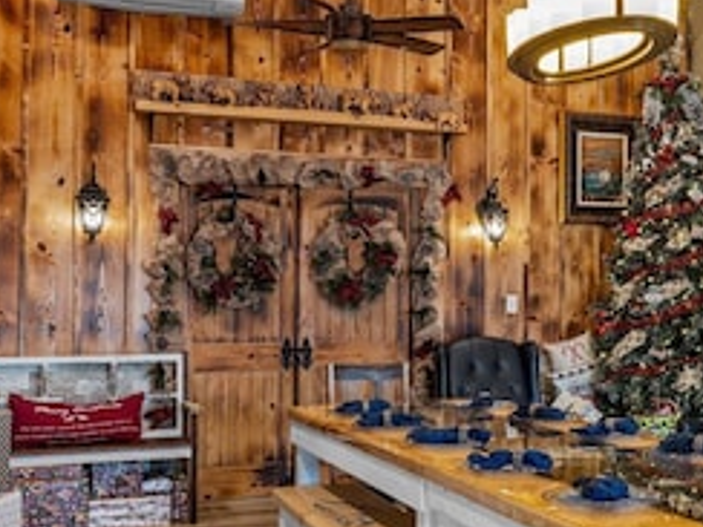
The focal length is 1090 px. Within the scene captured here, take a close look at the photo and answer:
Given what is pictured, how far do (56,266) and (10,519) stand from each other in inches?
69.5

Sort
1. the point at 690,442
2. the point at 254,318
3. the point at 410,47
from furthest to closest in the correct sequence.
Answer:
the point at 254,318
the point at 410,47
the point at 690,442

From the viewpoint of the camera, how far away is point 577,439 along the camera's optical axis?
345 cm

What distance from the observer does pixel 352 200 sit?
7679mm

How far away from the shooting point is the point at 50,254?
7.16 metres

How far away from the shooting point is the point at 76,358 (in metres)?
7.04

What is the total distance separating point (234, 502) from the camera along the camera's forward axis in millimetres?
7295

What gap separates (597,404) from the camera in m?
7.54

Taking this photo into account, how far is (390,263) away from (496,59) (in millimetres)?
1711

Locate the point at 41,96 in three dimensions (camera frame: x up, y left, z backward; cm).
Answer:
(102, 184, -719)

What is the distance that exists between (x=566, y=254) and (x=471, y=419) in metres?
4.07

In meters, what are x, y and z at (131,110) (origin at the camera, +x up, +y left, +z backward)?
(0.96, 1.35, -7.32)

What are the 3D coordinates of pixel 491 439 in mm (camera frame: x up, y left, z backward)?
(-570, -454, -3516)

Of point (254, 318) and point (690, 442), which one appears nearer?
point (690, 442)

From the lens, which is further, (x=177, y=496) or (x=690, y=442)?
(x=177, y=496)

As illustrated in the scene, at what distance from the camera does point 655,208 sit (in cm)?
719

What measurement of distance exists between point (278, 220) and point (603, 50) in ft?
13.2

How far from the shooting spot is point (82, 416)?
6.64 meters

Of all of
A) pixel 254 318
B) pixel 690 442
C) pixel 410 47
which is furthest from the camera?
pixel 254 318

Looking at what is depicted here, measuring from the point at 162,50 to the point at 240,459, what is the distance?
269 centimetres

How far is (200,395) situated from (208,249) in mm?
952

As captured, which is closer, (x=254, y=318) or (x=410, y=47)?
(x=410, y=47)

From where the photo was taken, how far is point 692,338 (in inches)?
273
